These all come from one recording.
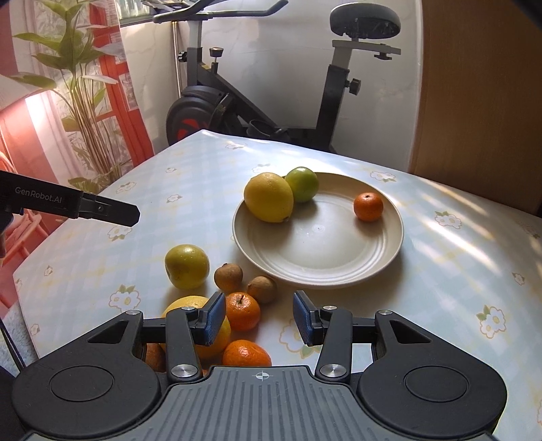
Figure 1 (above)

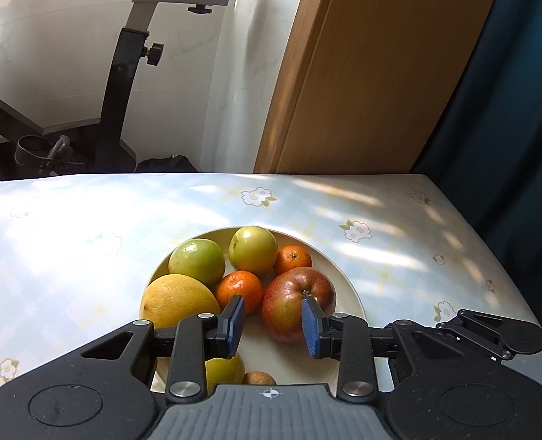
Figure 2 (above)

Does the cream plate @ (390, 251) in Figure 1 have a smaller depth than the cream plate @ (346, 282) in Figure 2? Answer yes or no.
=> yes
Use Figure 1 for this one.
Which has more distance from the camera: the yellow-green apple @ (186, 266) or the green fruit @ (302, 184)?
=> the green fruit
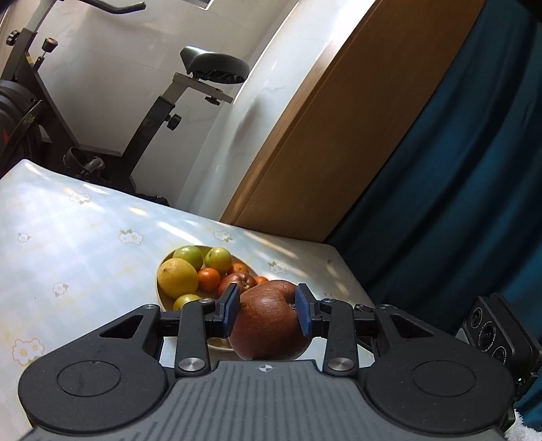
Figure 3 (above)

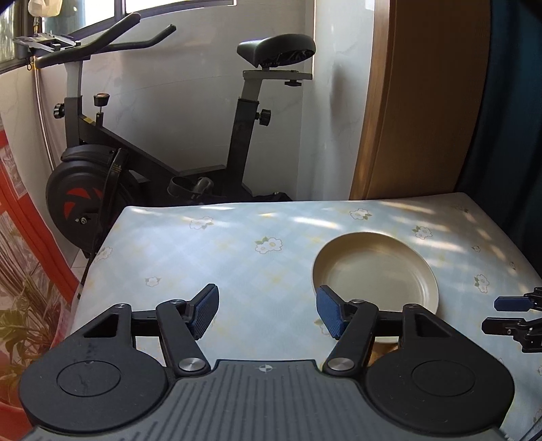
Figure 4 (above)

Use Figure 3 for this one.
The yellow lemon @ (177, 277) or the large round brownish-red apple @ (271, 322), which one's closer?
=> the large round brownish-red apple
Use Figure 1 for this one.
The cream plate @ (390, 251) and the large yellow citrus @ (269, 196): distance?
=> 5.8 inches
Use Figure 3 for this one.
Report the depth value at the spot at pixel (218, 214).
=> 28.8 inches
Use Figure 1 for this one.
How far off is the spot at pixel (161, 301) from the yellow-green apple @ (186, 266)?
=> 2.2 inches
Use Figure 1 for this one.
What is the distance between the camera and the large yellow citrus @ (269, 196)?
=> 11.4 inches
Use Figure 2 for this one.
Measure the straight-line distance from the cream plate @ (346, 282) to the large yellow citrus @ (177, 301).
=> 6.5 inches
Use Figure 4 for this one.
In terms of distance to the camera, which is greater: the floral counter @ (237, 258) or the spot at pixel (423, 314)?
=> the floral counter @ (237, 258)
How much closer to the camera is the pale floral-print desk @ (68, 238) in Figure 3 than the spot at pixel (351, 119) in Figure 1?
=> 25.1 inches
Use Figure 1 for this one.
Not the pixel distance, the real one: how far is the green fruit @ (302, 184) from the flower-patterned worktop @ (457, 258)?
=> 8.7 inches
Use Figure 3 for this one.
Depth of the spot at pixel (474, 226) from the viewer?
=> 19.0 inches
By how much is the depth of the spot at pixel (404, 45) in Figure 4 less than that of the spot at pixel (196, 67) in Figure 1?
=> 19.8 inches
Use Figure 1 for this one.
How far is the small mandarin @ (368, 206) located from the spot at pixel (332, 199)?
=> 2.6 inches
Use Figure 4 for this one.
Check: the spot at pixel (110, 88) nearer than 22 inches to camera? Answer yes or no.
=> no
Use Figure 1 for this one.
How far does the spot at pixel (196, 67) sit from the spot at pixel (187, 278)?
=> 37.5 inches
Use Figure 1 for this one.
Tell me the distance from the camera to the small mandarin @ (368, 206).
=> 11.1 inches
